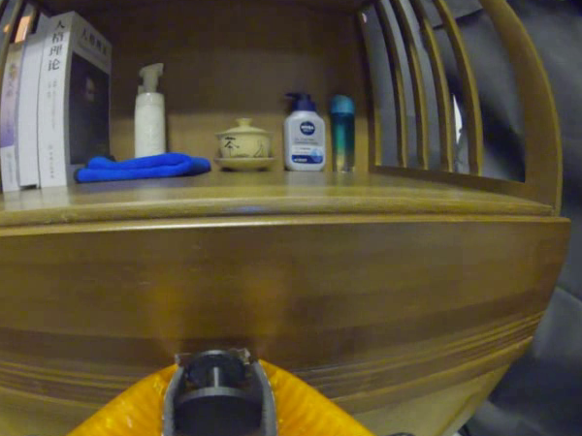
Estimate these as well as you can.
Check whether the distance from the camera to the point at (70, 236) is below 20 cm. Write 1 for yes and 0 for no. 1
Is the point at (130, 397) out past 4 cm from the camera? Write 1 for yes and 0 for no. 1
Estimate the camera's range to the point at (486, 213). Its depth is about 17.7 cm.
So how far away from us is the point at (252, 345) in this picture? I'd say 15.0 cm.
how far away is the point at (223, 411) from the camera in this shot 9.7 cm.
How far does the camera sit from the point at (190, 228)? Close to 13.4 cm.
